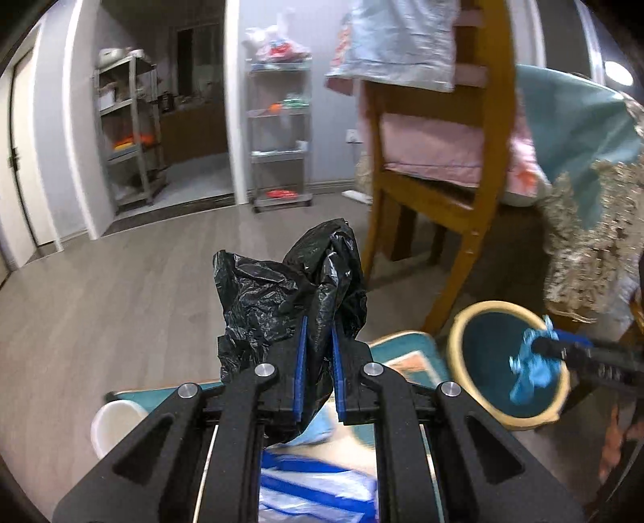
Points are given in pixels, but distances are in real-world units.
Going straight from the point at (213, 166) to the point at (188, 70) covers 70 inches.
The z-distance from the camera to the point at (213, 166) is 98 inches.
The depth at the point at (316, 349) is 4 inches.
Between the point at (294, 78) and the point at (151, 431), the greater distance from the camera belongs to the point at (294, 78).
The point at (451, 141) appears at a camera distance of 14 inches.
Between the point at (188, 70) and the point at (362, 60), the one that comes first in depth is the point at (362, 60).
